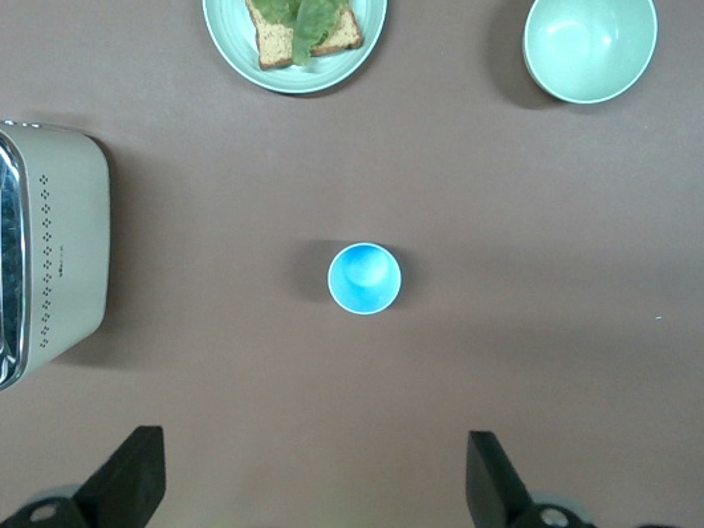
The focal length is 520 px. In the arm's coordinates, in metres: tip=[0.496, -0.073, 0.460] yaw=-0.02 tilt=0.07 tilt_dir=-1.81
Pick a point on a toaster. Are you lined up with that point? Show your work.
Toaster: at (13, 191)
Going straight down, the gripper lands at: (345, 258)
Error right in the picture ≈ -0.282 m
Error up in the picture ≈ 0.086 m
Picture right, in the arm's axes = (cos(yaw), sin(yaw)) = (cos(-0.02), sin(-0.02)) = (1.000, -0.020)
Picture up, in the arm's axes = (-sin(yaw), cos(yaw)) = (0.020, 1.000)
Move = error right × picture right + error up × picture up = -0.282 × (1.000, -0.020) + 0.086 × (0.020, 1.000) = (-0.280, 0.092) m
Goal = tip + move = (0.496, -0.073) + (-0.280, 0.092) = (0.216, 0.019) m
Length of the move = √((-0.280)² + 0.092²) = 0.295 m
Lined up (within 0.02 m)? 0.295 ≥ 0.02, so no
